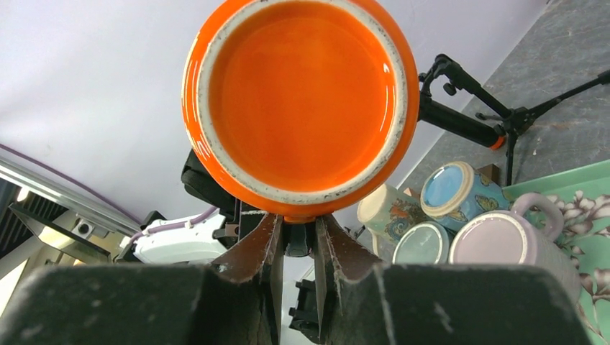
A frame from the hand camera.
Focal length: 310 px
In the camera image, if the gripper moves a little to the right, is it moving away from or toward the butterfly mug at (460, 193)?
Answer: toward
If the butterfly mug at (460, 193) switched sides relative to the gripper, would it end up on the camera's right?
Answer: no
